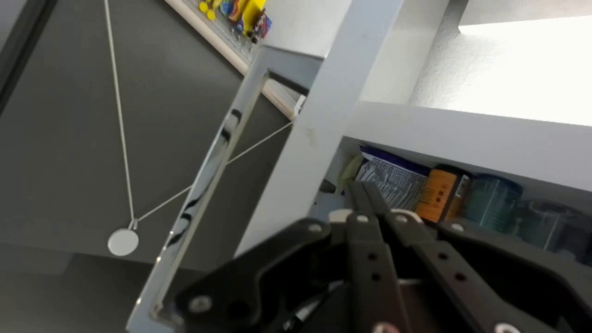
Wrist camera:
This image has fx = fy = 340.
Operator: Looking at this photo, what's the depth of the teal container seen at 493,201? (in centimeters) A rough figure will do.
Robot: I'd estimate 35 cm.
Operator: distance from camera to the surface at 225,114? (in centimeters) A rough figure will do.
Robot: It's about 46 cm away.
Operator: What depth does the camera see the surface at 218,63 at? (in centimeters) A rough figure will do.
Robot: The depth is 44 cm.
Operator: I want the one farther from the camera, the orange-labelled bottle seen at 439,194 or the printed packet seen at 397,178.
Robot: The farther one is the printed packet.
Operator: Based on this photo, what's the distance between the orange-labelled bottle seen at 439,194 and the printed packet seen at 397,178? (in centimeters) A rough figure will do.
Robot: 8 cm
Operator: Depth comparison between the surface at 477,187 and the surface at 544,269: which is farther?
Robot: I think the surface at 477,187.
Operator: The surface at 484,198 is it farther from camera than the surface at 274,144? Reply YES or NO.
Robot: NO
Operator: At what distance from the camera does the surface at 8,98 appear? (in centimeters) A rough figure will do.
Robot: 33 cm from the camera.
